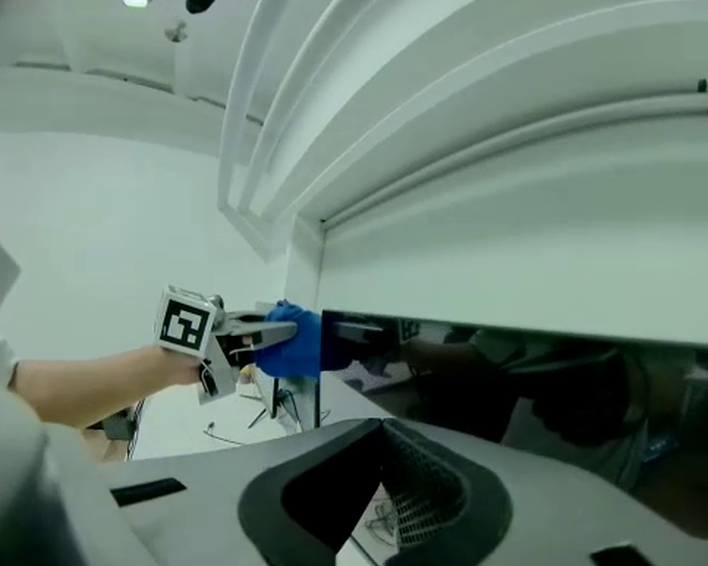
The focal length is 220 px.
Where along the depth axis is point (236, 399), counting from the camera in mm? 919 mm
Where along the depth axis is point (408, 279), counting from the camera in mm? 791 mm
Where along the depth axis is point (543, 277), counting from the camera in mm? 409 mm
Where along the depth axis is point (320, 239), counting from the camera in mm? 1486 mm
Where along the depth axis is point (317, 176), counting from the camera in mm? 1276 mm
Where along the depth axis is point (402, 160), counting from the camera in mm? 793 mm
